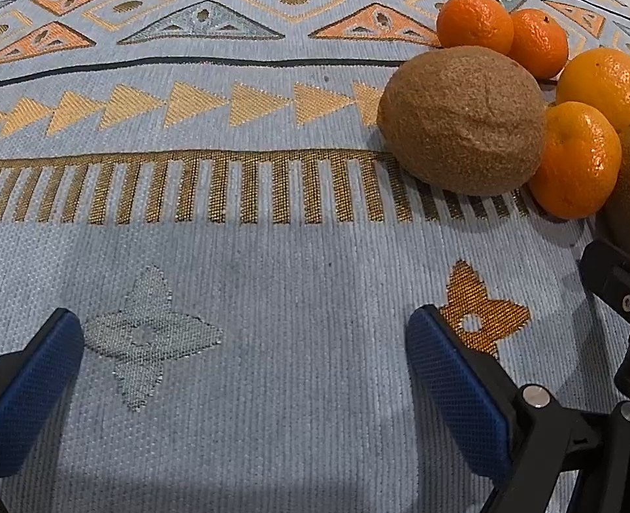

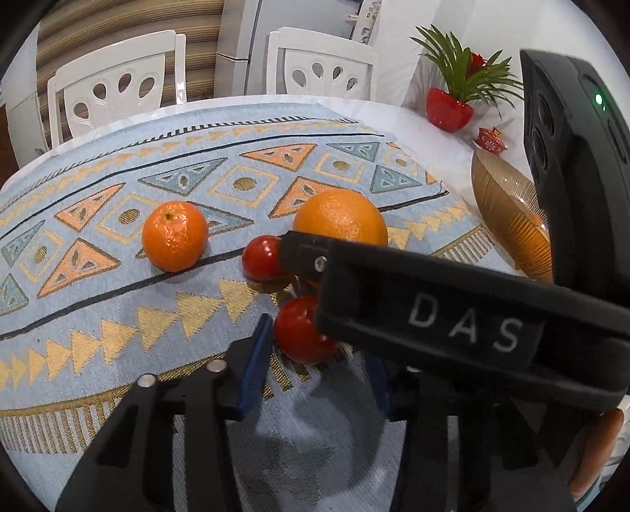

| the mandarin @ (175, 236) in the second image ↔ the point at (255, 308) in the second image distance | 0.06 metres. |
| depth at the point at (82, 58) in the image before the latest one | 0.16 metres. |
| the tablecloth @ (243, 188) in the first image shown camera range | 0.14 metres. |
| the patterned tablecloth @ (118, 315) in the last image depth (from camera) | 0.10 metres. |
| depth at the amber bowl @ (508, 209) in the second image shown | 0.19 metres. |
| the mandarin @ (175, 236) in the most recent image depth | 0.12 metres. |
